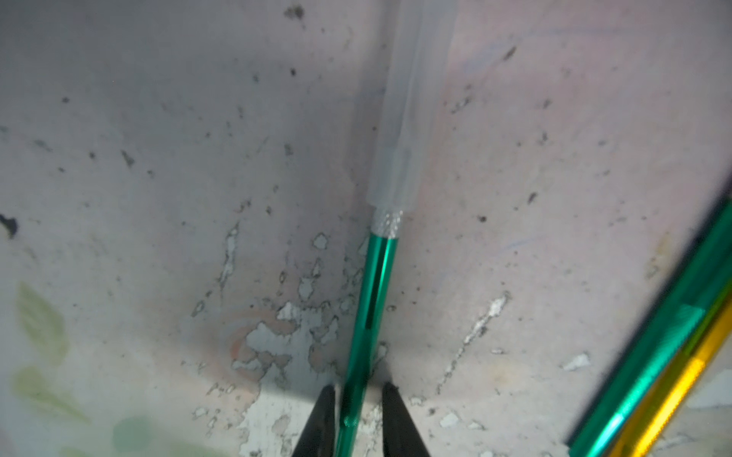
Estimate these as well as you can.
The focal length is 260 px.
How far does pixel (321, 41) lie from the point of view of this shot in millimeters? -> 60
Camera-to-pixel (130, 349) range in millimeters? -> 93
Find a green knife. Give the pixel, then the depth in millimeters. Answer 'none' if you can't see it. -> (373, 296), 78 mm
